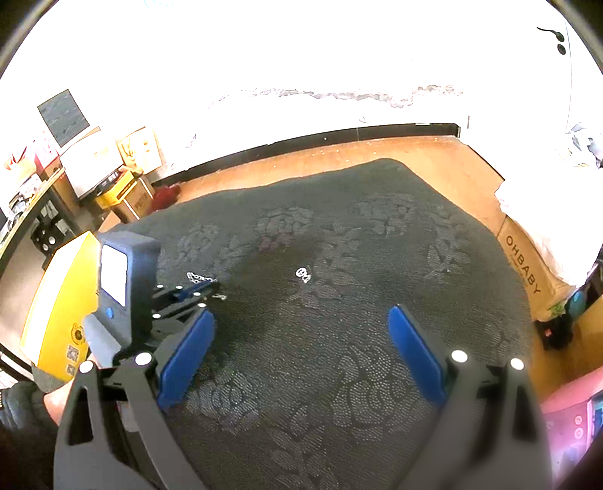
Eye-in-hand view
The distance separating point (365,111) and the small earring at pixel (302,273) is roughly 1458 mm.
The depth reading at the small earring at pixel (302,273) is 292 mm.
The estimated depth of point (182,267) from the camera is 349 mm.
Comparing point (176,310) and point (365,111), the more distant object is point (365,111).
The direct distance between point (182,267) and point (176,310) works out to 163 mm.
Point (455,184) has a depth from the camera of 1006 mm.
